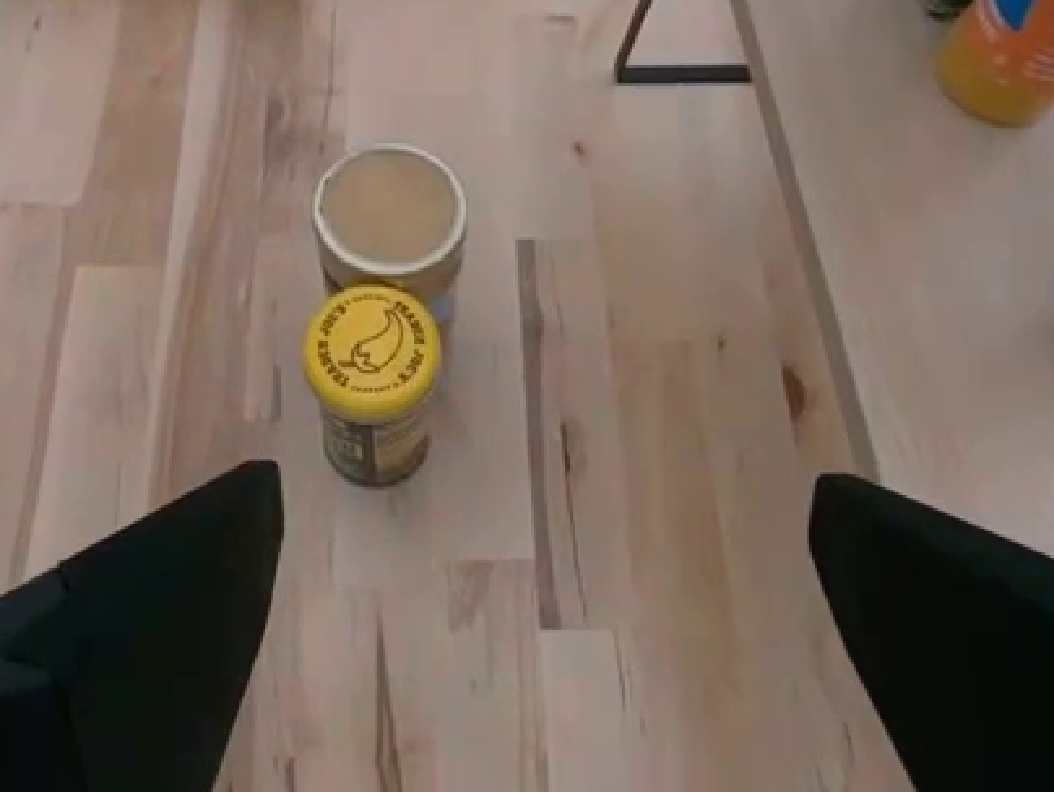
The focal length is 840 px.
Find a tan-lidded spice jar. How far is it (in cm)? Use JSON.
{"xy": [391, 209], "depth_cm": 31.9}
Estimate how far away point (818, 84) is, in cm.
30.9
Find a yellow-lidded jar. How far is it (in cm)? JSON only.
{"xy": [373, 353], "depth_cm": 29.5}
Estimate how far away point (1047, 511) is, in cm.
25.2
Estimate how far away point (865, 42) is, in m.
0.318
